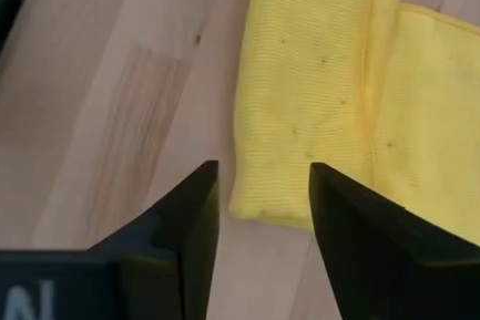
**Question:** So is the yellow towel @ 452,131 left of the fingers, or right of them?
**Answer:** right

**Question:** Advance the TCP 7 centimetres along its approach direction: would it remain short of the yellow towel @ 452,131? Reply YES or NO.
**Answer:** YES

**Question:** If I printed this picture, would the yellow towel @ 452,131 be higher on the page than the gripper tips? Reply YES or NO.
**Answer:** YES

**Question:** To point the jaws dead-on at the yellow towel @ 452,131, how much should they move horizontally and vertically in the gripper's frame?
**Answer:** right 13.3 centimetres; down 3.0 centimetres

